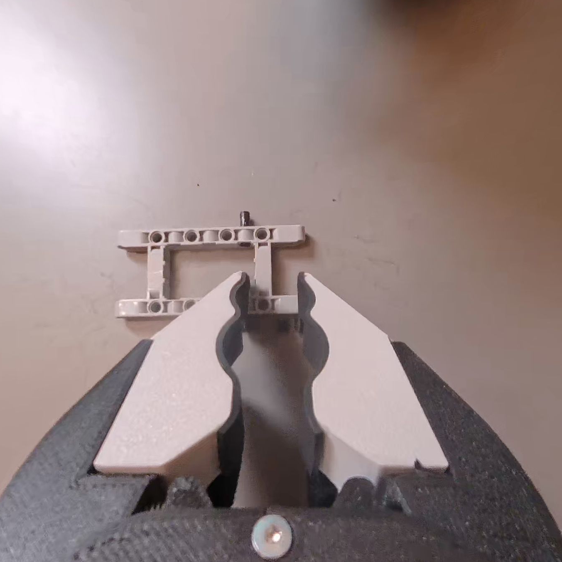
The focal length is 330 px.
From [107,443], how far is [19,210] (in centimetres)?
15.4

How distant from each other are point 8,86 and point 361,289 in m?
0.208

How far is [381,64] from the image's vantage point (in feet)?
0.590

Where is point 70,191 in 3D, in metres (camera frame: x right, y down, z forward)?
(-0.105, -0.043, 0.168)

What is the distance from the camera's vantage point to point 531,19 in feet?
0.600

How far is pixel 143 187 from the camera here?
0.552 ft

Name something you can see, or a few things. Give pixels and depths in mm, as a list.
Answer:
- grey table (48, 125): 175 mm
- black pin (244, 217): 160 mm

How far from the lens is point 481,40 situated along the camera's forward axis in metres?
0.181

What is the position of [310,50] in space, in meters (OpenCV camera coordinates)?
(0.015, -0.116, 0.182)

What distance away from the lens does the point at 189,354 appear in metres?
0.088

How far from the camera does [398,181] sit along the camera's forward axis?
0.167 meters

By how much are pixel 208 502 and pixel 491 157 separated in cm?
18.8

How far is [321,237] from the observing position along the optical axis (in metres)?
0.162

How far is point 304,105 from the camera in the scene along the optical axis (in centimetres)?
17.6

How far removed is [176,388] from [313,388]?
3.3 cm
